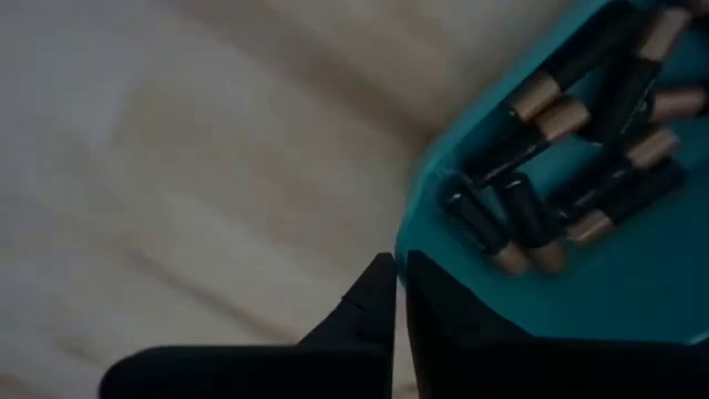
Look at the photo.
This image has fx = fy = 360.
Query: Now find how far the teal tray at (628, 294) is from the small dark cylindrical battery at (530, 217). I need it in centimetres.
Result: 5.3 cm
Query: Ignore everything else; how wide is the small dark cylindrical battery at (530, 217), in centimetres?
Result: 1.6 cm
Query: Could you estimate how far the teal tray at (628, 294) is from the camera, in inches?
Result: 6.0 in
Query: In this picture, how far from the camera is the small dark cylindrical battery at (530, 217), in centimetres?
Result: 15.6 cm
